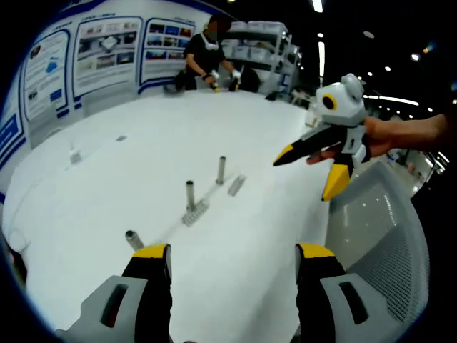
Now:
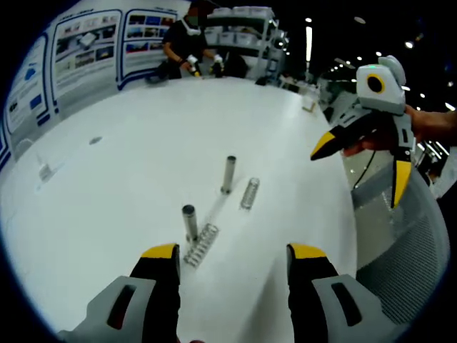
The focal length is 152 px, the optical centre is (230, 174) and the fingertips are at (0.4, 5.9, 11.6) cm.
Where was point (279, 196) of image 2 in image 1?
[259, 190]
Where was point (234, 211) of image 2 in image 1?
[222, 196]
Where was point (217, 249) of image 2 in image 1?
[206, 217]
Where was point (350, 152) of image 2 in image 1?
[312, 161]
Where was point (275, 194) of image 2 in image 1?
[257, 188]
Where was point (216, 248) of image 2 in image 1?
[206, 217]
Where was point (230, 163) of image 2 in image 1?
[222, 162]
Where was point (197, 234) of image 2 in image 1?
[193, 203]
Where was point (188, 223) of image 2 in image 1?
[188, 194]
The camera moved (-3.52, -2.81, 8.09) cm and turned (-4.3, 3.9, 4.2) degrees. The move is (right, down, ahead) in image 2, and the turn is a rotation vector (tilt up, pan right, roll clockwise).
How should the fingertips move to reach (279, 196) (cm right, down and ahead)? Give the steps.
Match in image 1: (259, 190)
Lens distortion: small
With the camera's turn undone = (259, 190) rotated by (4.3, -3.9, -4.2) degrees = (249, 177)
Disparity in x = 249 - 279 = -30 px
Pixels from centre = 249 - 230 = 19 px
Depth = (focal length * move right - pixels from centre * move ahead) / disparity = (152 * (-3.52) - 19 * 8.09) / (-30) = (-535.04 - 153.71) / (-30) = -688.75 / (-30) = 23.0 cm
Right of the camera: about 7.7 cm
Down from the camera: about 3.4 cm
Offset = (right, down, depth) - fingertips = (7.7, 3.4, 23.0) - (0.4, 5.9, 11.6) = (7.3, -2.5, 11.4) cm
Between the fingers? no
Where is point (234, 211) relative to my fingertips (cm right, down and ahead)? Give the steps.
Match in image 1: (222, 196)
Lens distortion: small
With the camera's turn undone = (222, 196) rotated by (4.3, -3.9, -4.2) degrees = (213, 185)
Disparity in y = 185 - 211 = -26 px
Pixels from centre = 185 - 174 = 11 px
Depth = (focal length * move down - pixels from centre * move ahead) / disparity = (152 * (-2.81) - 11 * 8.09) / (-26) = (-427.12 - 88.99) / (-26) = -516.11 / (-26) = 19.9 cm
Right of the camera = (x - centre x) * depth / focal length = (234 - 230) * 19.9 / 152 = 0.5 cm
Down from the camera = (y - centre y) * depth / focal length = (211 - 174) * 19.9 / 152 = 4.8 cm
Offset = (right, down, depth) - fingertips = (0.5, 4.8, 19.9) - (0.4, 5.9, 11.6) = (0.1, -1.1, 8.3) cm
Between the fingers? no
